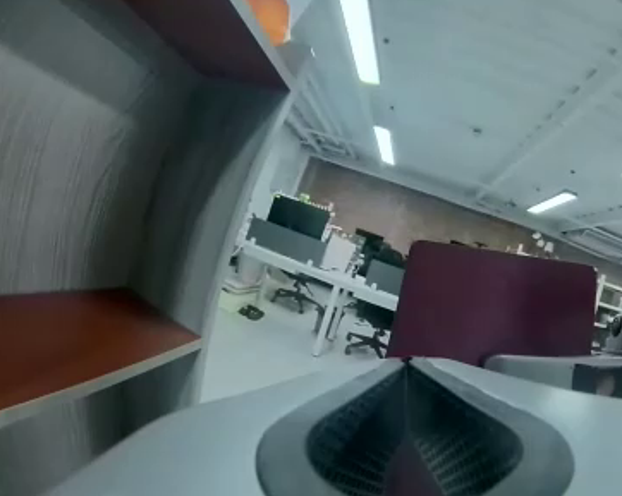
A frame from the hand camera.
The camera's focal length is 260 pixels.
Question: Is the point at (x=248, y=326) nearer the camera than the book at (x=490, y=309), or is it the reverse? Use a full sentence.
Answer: In the comparison between the point at (x=248, y=326) and the book at (x=490, y=309), the closer to the camera is the book at (x=490, y=309).

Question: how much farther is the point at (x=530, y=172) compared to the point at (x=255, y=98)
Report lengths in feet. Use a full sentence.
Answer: The difference in camera distance, the point at (x=530, y=172) minus the point at (x=255, y=98), is 7.8 feet.

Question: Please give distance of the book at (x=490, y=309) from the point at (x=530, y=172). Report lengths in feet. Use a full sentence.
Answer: In the real scene, the book at (x=490, y=309) and the point at (x=530, y=172) are separated by 13.0 feet, point to point.

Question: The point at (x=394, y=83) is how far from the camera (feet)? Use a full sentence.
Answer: From the look of it, the point at (x=394, y=83) is 8.1 feet from the camera.

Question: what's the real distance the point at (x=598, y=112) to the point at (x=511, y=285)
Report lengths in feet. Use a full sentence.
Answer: The vector from the point at (x=598, y=112) to the point at (x=511, y=285) has a length of 8.9 feet.

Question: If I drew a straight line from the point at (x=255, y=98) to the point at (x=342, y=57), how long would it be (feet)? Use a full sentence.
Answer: Between the point at (x=255, y=98) and the point at (x=342, y=57), the distance is 9.5 feet.

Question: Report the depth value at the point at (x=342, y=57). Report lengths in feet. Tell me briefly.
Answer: The point at (x=342, y=57) is at a depth of 7.9 feet.

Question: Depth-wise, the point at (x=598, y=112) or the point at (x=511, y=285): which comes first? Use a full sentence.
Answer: Weighing the point at (x=598, y=112) against the point at (x=511, y=285) for camera distance, the nearer is the point at (x=511, y=285).

